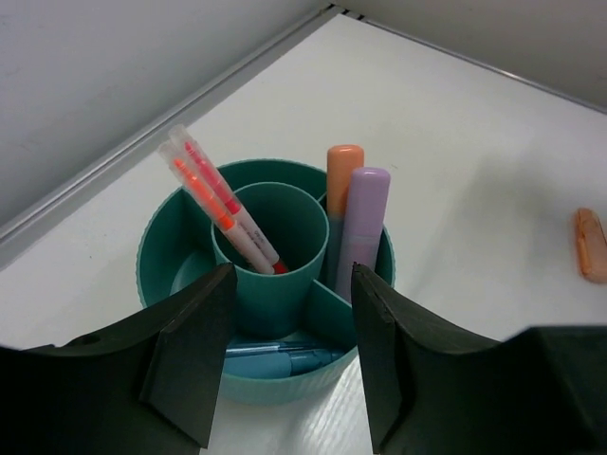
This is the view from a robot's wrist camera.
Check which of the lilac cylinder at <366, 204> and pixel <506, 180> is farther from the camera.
Pixel <506, 180> is the farther one.
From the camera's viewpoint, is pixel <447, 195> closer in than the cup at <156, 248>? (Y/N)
N
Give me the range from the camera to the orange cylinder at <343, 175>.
Close to 228 millimetres.
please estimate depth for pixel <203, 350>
The depth is 108 millimetres.
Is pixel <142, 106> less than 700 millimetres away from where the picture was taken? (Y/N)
Y
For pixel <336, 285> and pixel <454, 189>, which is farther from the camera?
My answer is pixel <454, 189>.
